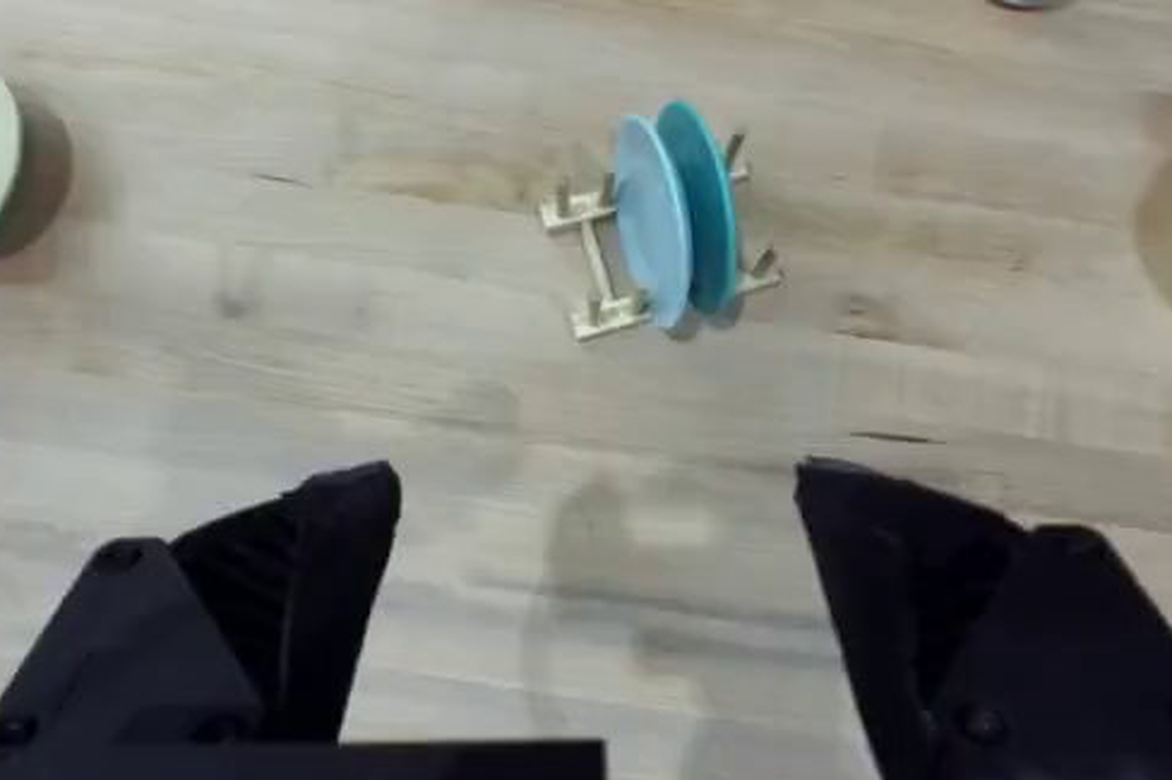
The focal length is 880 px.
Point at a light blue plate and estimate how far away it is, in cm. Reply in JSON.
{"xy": [654, 207], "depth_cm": 46.0}
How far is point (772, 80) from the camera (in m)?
0.55
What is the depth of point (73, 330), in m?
0.53
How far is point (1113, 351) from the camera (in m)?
0.53
